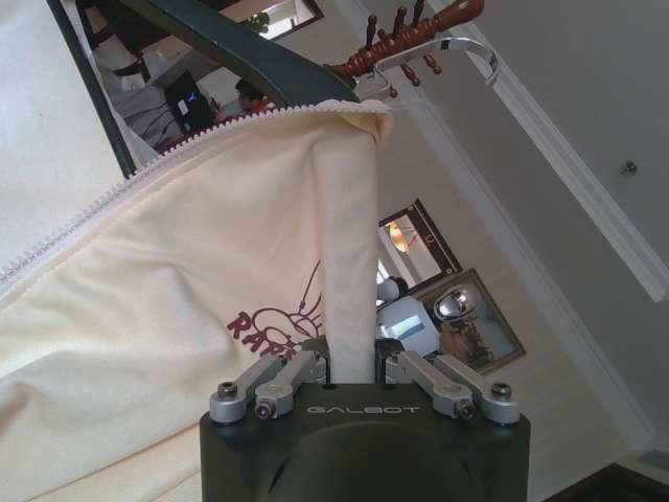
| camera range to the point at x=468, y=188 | 146.6 inches. |
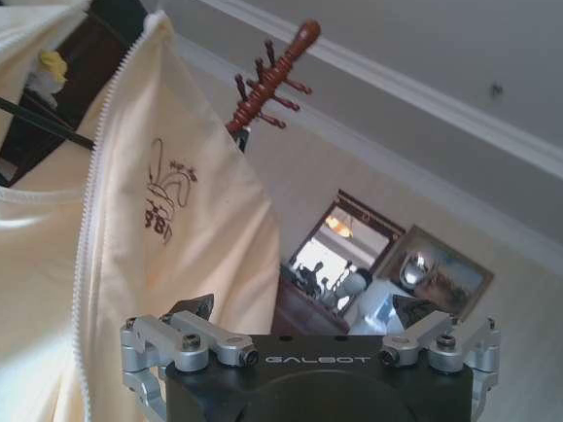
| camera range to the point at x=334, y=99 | 143.1 inches. |
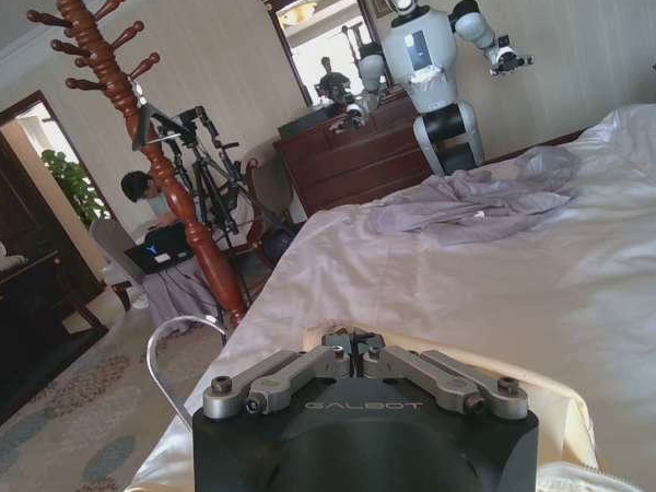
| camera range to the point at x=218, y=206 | 93.6 inches. |
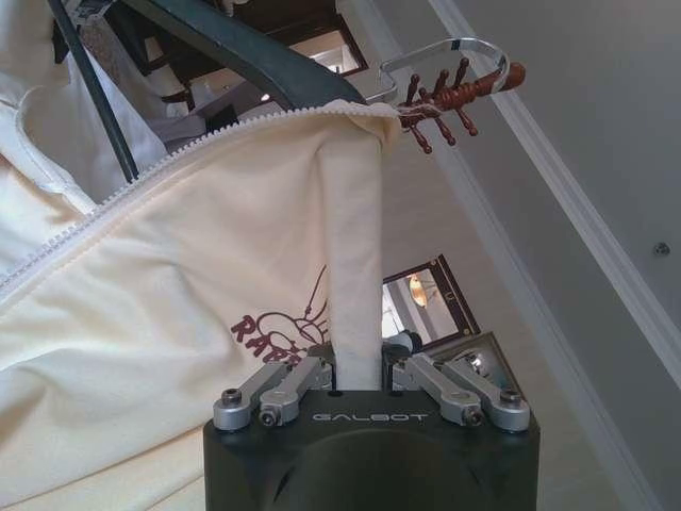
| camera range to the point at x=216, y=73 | 193.7 inches. |
